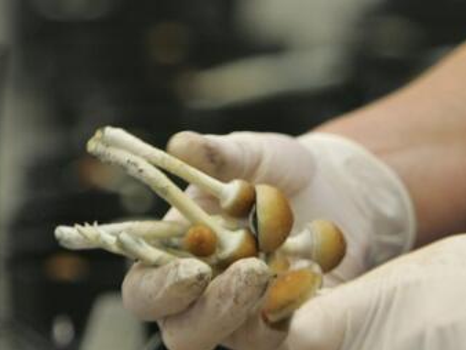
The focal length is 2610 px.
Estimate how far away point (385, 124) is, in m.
1.421
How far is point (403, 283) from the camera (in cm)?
109.0
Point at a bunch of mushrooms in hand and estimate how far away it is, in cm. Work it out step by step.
Pixel: (208, 234)
Opposite edges: (87, 149), (324, 273)
Apparent span = √((324 − 87)² + (273 − 149)²) = 267 px
True span ≈ 12.0 cm
Depth = focal length × true span / apparent span = 2610 × 12.0 / 267 = 117.3 cm
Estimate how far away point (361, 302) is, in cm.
109.1
